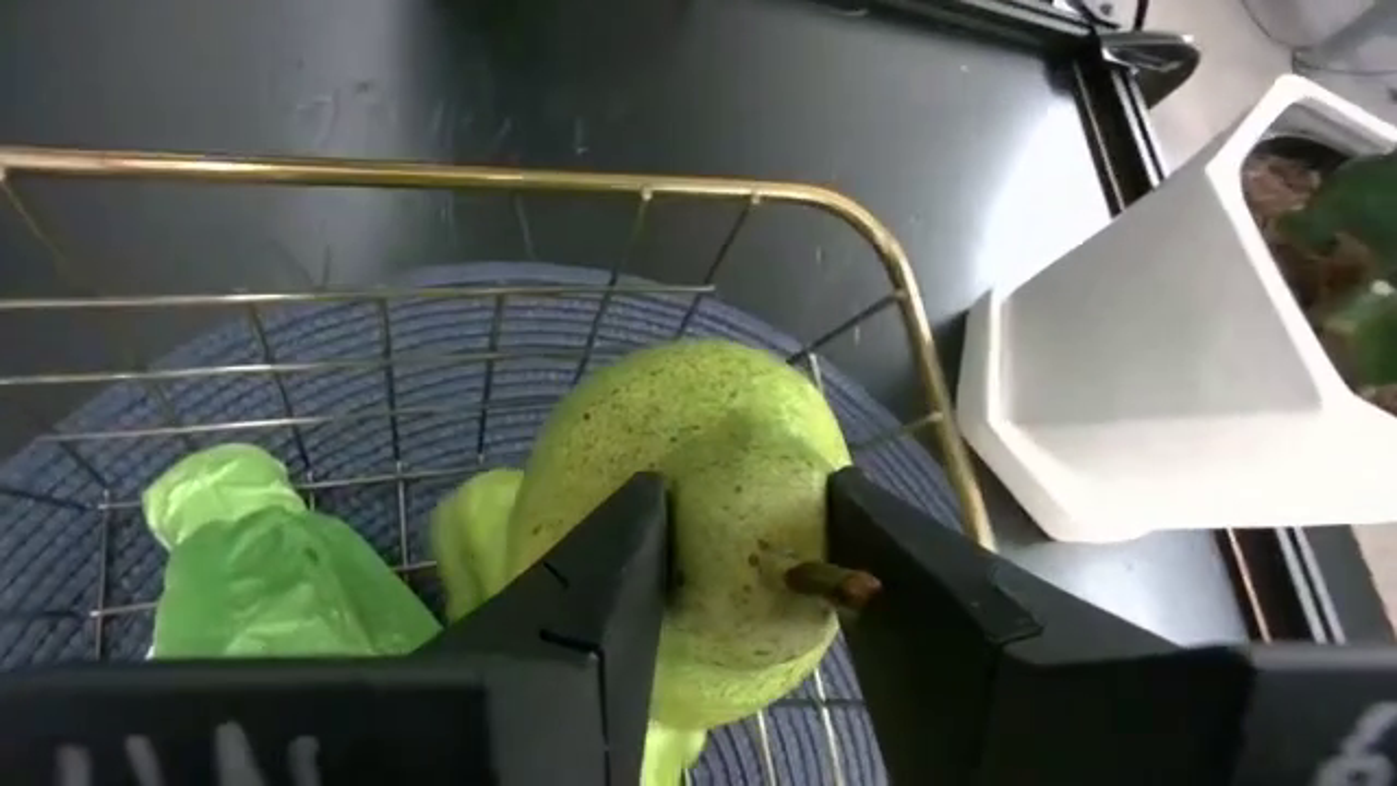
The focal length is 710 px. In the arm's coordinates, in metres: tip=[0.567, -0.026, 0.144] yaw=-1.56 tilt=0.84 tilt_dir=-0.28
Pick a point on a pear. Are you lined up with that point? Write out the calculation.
Pear: pixel (688, 514)
Spot straight below the gripper: (761, 510)
Offset right in the picture ≈ -0.014 m
Offset up in the picture ≈ -0.003 m
Picture right, in the arm's axes = (cos(yaw), sin(yaw)) = (cos(-1.56), sin(-1.56)) = (0.011, -1.000)
Picture up, in the arm's axes = (-sin(yaw), cos(yaw)) = (1.000, 0.011)
Move = offset right · picture right + offset up · picture up = -0.014 · (0.011, -1.000) + (-0.003) · (1.000, 0.011) = (-0.003, 0.014) m
New position = tip + move = (0.567, -0.026) + (-0.003, 0.014) = (0.564, -0.012) m
Distance to move = √((-0.003)² + 0.014²) = 0.014 m
Lined up (within 0.02 m)? 0.014 < 0.02, so yes
